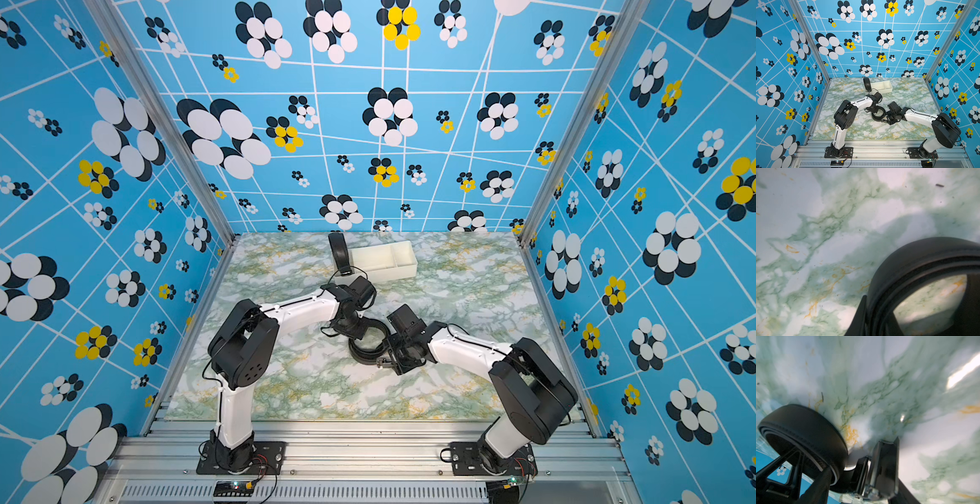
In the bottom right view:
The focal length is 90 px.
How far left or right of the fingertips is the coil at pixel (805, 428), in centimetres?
left by 5 cm
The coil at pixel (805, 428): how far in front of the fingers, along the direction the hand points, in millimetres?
13 mm
